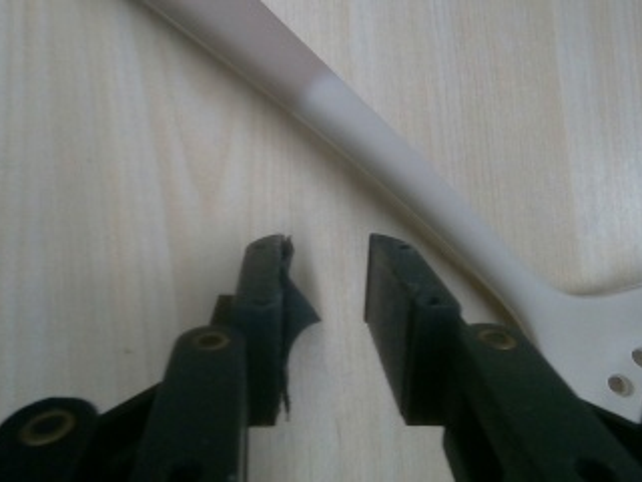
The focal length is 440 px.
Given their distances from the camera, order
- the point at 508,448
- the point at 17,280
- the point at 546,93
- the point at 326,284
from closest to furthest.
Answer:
the point at 508,448 < the point at 17,280 < the point at 326,284 < the point at 546,93

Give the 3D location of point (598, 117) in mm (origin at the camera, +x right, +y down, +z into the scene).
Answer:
(105, -47, 174)

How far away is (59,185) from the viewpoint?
4.41 inches

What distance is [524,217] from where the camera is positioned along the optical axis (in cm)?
16.1

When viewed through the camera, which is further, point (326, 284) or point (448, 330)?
point (326, 284)

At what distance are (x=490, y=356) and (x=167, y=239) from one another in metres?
0.090

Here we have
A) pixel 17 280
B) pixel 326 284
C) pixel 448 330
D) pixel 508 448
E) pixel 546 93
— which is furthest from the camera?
pixel 546 93

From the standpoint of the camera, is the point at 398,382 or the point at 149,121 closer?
the point at 398,382

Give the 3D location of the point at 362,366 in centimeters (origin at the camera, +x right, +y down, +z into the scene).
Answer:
(1.3, 4.0, 14.0)

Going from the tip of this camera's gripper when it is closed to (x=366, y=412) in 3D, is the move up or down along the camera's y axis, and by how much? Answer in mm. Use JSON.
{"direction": "down", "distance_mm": 48}

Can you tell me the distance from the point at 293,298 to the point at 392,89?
0.075 meters

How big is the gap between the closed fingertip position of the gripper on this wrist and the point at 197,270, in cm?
3.7

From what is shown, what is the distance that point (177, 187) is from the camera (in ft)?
0.402

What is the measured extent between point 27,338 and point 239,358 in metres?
0.079

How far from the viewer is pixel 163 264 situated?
12.1 cm

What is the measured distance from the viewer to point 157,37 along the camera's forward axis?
12.2 centimetres

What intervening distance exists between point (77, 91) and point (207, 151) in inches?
1.51

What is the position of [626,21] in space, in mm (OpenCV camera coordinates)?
(119, -86, 180)

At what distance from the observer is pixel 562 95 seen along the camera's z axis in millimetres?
169

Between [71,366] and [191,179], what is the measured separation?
0.199ft

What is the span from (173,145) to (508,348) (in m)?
0.099

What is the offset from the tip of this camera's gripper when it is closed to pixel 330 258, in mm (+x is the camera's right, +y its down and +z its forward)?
(3, -1, 25)

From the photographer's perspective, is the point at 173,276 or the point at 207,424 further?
the point at 173,276

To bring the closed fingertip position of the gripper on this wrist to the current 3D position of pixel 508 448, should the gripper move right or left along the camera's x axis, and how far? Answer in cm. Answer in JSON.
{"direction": "right", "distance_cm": 2.2}

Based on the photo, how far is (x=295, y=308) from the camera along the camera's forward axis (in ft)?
0.436

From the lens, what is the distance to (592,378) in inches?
5.79

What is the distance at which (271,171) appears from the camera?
0.132m
